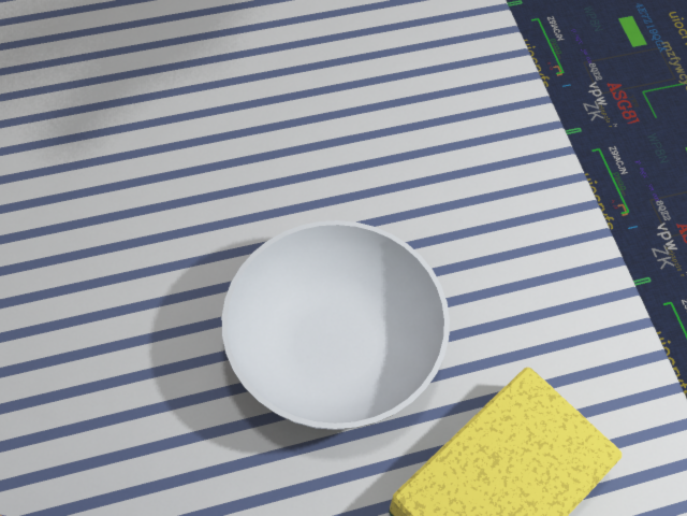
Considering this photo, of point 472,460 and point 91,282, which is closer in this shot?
point 472,460

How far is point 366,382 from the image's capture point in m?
0.555

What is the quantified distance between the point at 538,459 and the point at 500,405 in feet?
0.116

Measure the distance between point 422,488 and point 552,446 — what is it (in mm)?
75

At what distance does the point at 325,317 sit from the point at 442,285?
0.077 m

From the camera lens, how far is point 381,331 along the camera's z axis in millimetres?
571

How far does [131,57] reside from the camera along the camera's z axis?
670 millimetres

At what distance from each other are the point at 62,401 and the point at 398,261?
0.211 metres

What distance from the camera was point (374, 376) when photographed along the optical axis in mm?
557

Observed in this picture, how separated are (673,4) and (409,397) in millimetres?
1602

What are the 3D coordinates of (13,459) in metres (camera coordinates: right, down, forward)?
(-0.184, 0.112, 0.534)

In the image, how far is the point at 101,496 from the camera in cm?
52.5

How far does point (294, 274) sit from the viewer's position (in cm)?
57.5

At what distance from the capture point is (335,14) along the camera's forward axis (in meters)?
0.694

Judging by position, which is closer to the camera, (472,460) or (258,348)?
(472,460)

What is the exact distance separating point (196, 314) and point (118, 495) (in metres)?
0.115

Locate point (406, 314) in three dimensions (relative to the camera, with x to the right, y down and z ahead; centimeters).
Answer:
(3.8, 3.4, 56.7)

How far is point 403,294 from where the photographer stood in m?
0.570

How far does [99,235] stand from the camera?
602mm

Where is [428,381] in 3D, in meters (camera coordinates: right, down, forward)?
(0.047, 0.068, 0.518)
